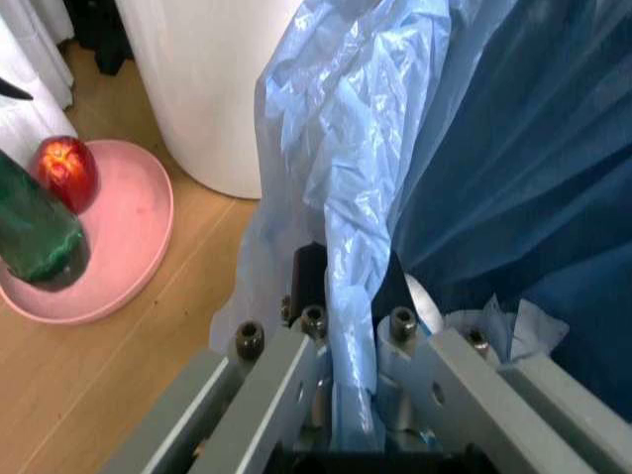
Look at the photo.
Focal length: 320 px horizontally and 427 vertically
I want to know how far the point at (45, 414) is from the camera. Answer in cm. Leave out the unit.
33.8
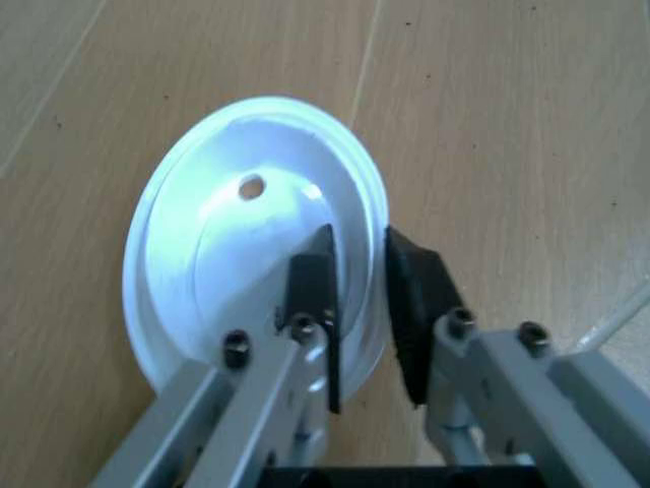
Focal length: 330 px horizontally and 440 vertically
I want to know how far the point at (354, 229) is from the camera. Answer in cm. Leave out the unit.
13.9
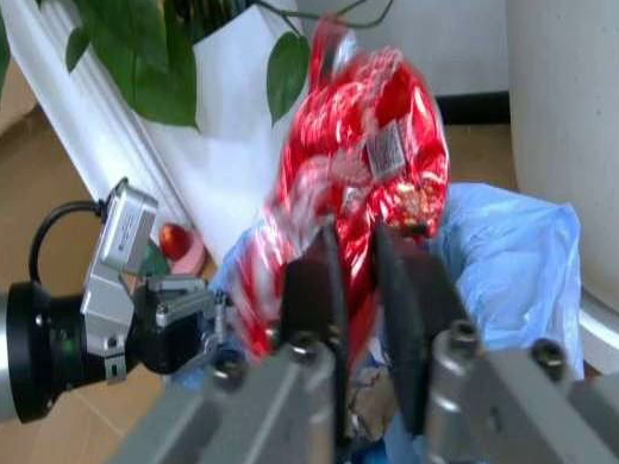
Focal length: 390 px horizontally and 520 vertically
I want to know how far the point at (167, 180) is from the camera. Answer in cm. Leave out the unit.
105.5
